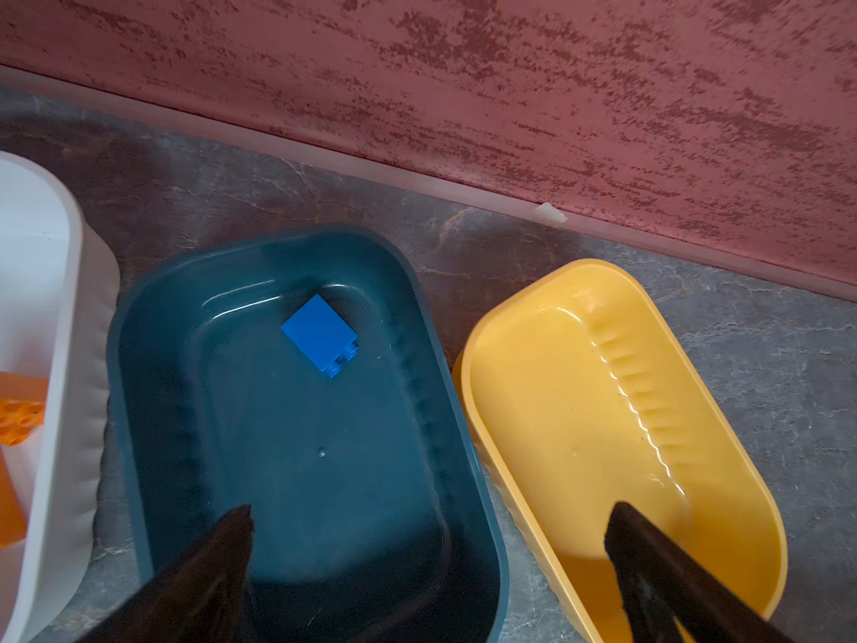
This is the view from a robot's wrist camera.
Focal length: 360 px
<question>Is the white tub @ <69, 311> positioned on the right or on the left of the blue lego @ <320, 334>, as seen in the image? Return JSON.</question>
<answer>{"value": "left"}</answer>
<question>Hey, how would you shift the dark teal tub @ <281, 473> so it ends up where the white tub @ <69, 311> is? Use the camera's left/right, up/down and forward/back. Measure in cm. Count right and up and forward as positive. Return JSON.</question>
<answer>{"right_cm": -7.6, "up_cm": 9.7, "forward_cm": -6.3}</answer>
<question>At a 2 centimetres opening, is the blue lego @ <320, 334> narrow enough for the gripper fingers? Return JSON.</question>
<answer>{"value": false}</answer>
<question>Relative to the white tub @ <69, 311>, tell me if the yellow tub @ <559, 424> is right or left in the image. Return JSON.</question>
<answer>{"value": "right"}</answer>
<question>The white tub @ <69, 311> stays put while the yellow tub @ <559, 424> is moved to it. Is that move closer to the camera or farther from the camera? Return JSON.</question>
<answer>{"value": "closer"}</answer>
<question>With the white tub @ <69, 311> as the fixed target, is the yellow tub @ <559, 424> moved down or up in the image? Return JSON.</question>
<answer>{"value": "up"}</answer>
